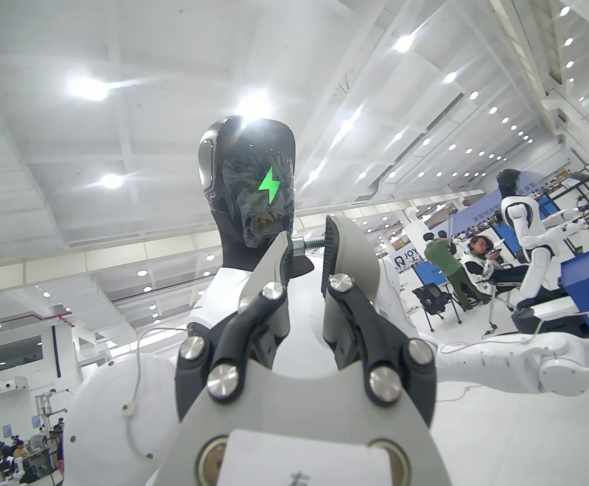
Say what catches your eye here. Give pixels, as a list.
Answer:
- short threaded bolt (309, 243)

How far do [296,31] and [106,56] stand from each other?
7.634ft

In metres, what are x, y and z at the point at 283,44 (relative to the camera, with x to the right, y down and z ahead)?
(-0.276, -2.502, 2.872)

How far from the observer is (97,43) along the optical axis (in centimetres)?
213.3

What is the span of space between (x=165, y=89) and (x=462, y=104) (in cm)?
569.4

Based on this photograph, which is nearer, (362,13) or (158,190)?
(362,13)

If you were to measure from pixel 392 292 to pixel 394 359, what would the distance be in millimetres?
446

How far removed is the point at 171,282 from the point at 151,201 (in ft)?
6.917

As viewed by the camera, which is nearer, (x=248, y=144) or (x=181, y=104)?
(x=248, y=144)

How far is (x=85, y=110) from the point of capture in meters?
2.454

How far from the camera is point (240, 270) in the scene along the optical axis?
0.360 m

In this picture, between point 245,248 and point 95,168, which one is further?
point 95,168

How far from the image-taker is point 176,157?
130.36 inches

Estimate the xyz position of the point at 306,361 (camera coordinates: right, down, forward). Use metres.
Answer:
(0.005, 0.156, 0.260)

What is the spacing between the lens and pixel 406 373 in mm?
65

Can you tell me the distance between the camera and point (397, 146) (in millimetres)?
5160

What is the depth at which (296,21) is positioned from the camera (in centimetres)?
271.4

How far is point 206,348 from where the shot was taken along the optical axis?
0.229ft
